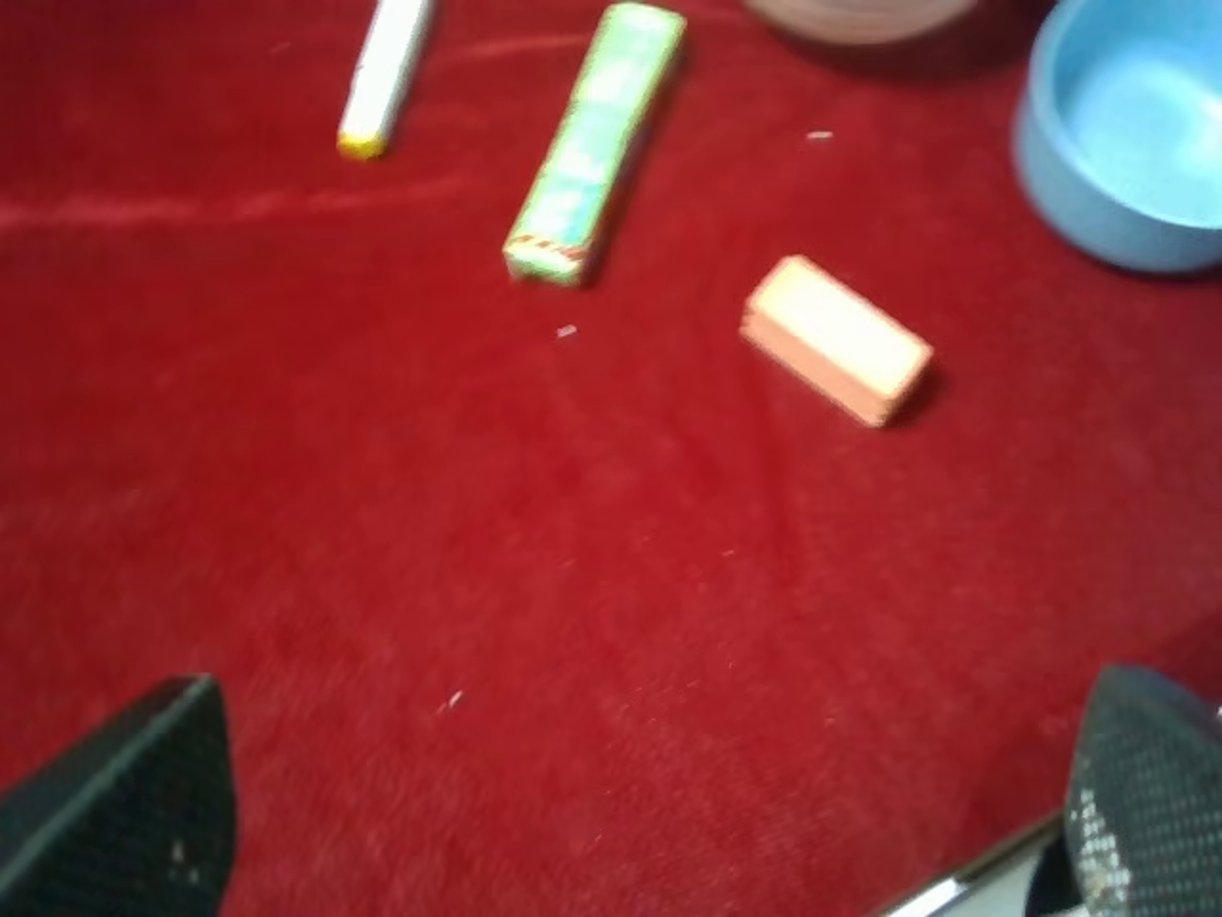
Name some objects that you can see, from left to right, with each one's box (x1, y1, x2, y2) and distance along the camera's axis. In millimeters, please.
- white tube: [338, 0, 432, 159], 511 mm
- green rectangular box: [504, 2, 685, 285], 471 mm
- orange wooden block: [741, 256, 932, 426], 442 mm
- blue bowl: [1014, 0, 1222, 273], 498 mm

